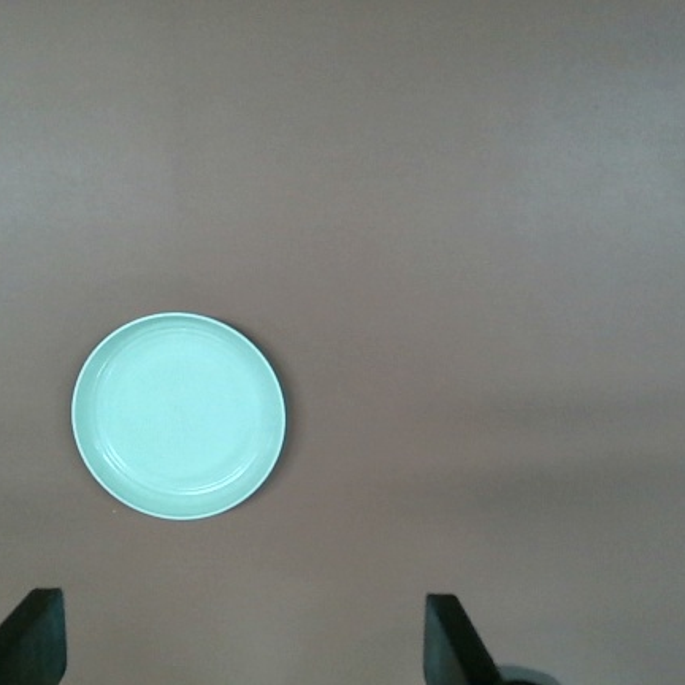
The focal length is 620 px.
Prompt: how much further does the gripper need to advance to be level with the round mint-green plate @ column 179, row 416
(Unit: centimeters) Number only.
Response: 42.8

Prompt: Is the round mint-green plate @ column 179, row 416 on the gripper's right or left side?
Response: left

